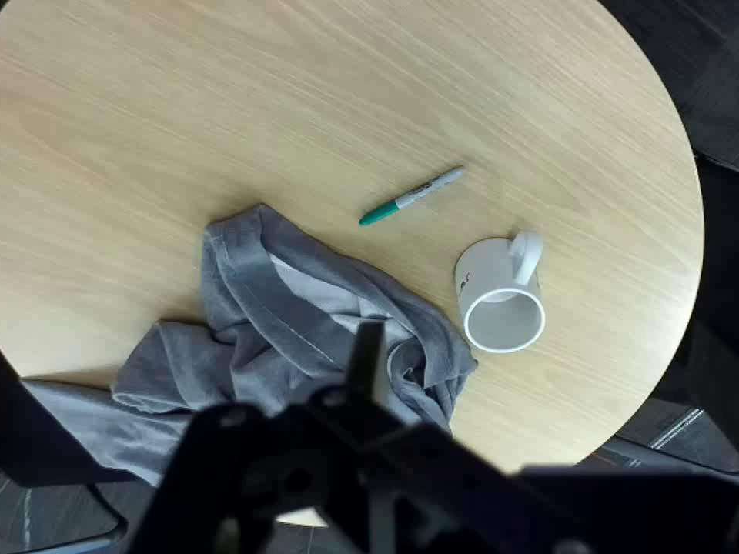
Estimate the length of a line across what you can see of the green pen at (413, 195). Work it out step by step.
Real span ≈ 13.3 cm
Opposite edges: (360, 223), (463, 170)
Span in pixels = sqrt((463 - 360)^2 + (223 - 170)^2) = 116 px
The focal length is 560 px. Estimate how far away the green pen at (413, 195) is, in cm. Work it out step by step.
Distance from the camera = focal length * real span / span in pixels = 560 * 13.3 / 116 = 64.2 cm
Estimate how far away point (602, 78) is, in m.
0.58
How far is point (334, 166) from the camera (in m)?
0.62
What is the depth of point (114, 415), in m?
0.75
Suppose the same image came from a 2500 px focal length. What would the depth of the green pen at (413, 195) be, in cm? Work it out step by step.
Distance from the camera = focal length * real span / span in pixels = 2500 * 13.3 / 116 = 286.6 cm
